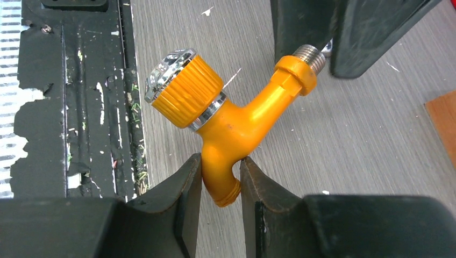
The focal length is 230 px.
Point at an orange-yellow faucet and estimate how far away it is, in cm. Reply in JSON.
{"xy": [184, 84], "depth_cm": 11.1}
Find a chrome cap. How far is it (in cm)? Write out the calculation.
Position in the image: (173, 64)
Endpoints: (144, 94), (186, 49)
Apparent size = sqrt((186 - 144)**2 + (94 - 49)**2) = 62 px
Physical size ~ 3.1 cm
Depth = focal length * physical size / apparent size = 230 * 3.1 / 62 = 11.5 cm
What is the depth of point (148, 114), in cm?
25.4
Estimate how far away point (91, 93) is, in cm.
24.8
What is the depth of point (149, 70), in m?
0.273
